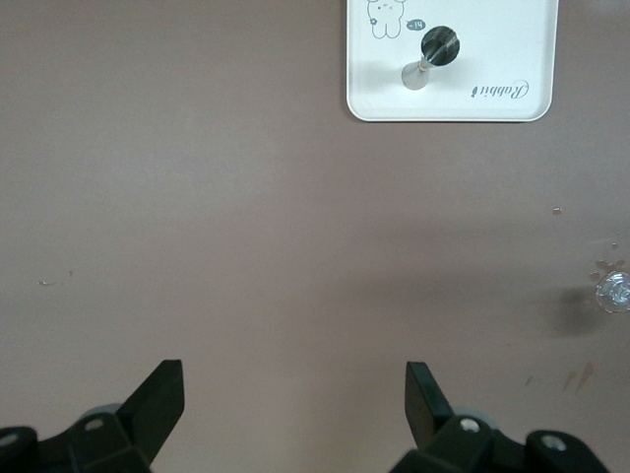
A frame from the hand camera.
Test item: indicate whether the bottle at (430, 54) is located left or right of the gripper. Right, that's it.
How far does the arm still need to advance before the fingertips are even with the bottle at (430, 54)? 317 mm along the approach axis.
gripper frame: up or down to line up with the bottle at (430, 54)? Move up.
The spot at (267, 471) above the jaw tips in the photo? No.
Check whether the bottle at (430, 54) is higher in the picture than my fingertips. Yes.
